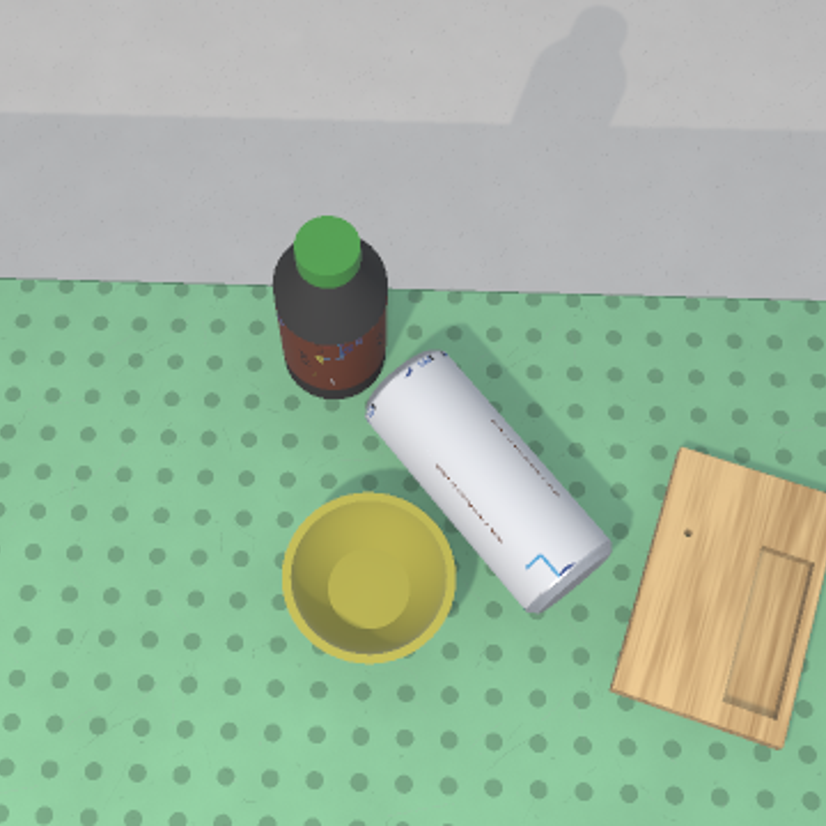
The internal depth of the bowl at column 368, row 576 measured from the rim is 2.8 centimetres.
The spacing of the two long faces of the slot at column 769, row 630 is 2.7 centimetres.
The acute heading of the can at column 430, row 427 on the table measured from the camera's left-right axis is 51°.
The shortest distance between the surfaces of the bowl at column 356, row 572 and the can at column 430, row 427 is 1.0 centimetres.
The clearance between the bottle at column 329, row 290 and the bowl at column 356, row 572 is 6.2 centimetres.
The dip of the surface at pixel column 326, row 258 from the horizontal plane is 0°.
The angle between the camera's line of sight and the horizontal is 70°.
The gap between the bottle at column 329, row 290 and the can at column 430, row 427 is 1.5 centimetres.
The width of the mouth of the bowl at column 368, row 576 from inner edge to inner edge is 7.5 centimetres.
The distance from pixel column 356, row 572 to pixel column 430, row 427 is 8.4 centimetres.
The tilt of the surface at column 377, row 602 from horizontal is 0°.
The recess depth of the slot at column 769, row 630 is 0.8 centimetres.
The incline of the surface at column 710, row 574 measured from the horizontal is 0°.
